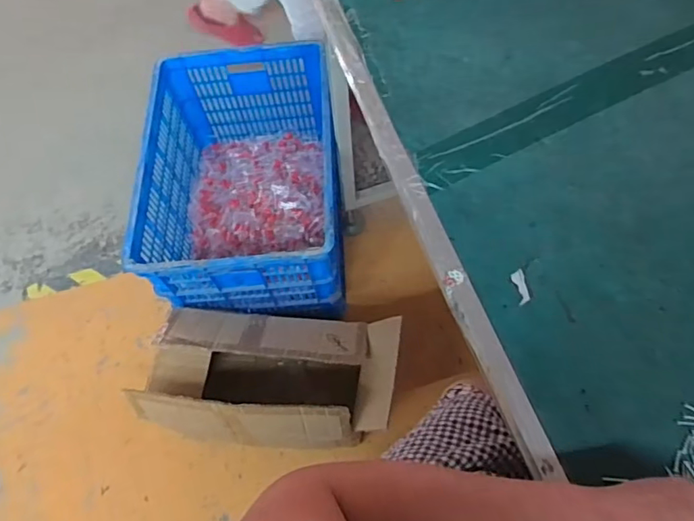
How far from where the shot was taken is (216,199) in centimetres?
146.2

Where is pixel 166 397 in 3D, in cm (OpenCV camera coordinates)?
(-34.9, 26.6, 102.1)

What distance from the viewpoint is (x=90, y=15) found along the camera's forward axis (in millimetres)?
2176

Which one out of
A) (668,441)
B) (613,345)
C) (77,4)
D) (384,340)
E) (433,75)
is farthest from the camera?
(77,4)

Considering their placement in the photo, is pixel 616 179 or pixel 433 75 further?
pixel 433 75

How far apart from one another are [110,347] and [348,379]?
66.2 cm

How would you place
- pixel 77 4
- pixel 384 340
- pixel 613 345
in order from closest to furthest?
pixel 613 345 → pixel 384 340 → pixel 77 4

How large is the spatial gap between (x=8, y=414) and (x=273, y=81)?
3.646 feet

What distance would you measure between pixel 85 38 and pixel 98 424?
157.8 cm

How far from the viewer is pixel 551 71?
2.203 ft

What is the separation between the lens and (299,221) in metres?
1.43

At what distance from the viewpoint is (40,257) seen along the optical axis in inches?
62.09

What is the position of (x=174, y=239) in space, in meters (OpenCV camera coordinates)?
(-0.439, -0.054, 1.344)

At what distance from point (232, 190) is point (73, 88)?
40.35 inches

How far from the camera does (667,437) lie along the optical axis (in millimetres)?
465

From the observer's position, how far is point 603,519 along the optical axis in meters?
0.36

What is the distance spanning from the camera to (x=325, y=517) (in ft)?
1.16

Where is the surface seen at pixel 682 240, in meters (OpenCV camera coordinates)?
(0.358, -0.021, 0.563)

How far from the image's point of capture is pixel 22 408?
135.2 centimetres

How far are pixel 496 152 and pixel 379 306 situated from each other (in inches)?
31.88

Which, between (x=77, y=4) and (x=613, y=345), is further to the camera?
(x=77, y=4)

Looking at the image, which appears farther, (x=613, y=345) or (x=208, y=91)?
(x=208, y=91)

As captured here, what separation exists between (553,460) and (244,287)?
850 mm
